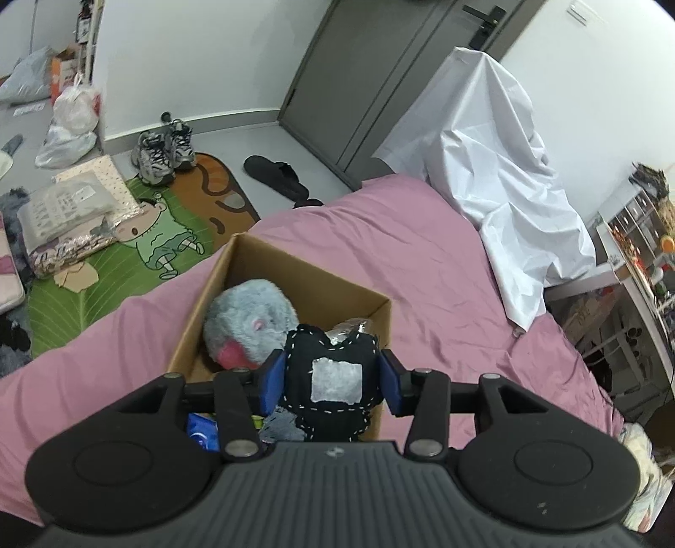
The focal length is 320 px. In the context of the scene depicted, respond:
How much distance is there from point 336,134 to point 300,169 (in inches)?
9.22

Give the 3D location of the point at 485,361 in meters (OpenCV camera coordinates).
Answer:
(0.222, 0.118, 0.412)

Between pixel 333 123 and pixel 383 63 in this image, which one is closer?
pixel 383 63

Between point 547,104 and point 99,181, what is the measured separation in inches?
57.56

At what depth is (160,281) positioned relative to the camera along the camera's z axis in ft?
2.397

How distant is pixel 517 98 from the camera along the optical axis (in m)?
0.627

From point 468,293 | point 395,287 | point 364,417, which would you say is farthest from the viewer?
point 468,293

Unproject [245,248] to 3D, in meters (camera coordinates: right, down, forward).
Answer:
(-0.075, -0.028, 0.258)

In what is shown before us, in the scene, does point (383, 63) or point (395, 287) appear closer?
point (395, 287)

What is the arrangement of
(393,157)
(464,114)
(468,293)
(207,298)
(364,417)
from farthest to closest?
(393,157)
(464,114)
(468,293)
(207,298)
(364,417)

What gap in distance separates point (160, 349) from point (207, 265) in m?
0.110

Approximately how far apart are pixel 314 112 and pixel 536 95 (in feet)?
3.194

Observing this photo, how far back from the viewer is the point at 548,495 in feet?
0.124

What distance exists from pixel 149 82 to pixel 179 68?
12.3cm

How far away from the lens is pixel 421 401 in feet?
0.267

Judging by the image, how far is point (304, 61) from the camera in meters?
1.214

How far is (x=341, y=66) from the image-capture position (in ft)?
3.706

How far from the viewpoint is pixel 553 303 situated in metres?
0.988

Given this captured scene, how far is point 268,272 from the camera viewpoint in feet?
0.894

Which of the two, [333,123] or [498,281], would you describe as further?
[333,123]

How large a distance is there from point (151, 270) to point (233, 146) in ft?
2.330

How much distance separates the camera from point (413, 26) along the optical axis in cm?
86.5

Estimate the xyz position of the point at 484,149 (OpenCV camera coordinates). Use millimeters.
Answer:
(365, -319, 651)
